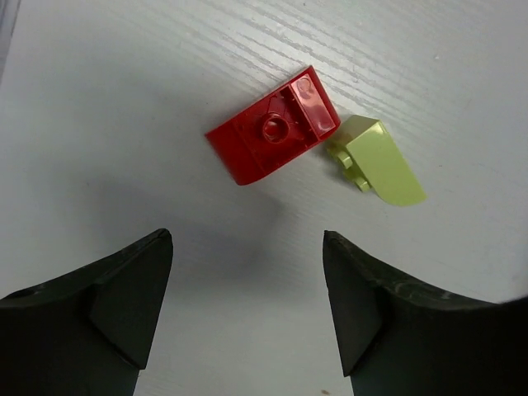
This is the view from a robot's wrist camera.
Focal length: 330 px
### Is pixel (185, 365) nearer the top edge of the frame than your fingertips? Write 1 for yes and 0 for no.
0

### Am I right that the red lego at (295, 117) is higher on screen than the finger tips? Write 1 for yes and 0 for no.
1

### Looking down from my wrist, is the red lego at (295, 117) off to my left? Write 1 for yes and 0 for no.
0

